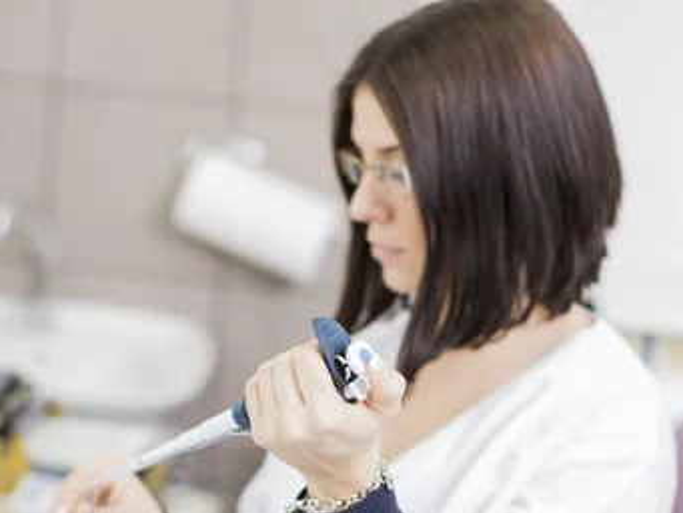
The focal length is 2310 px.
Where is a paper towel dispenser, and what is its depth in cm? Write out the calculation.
Pixel: (255, 211)
Edge pixels: (185, 169), (327, 253)
Span in the image = √((327 - 185)² + (253 - 169)²) = 165 px
Real span ≈ 20.1 cm
Depth = focal length · real span / span in the image = 2310 · 20.1 / 165 = 281.4 cm
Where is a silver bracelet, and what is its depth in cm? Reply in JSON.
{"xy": [345, 499], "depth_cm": 150.9}
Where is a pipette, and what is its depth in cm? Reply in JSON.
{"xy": [217, 429], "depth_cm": 158.0}
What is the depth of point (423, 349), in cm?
175.6
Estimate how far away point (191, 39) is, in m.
2.834
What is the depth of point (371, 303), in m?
1.904
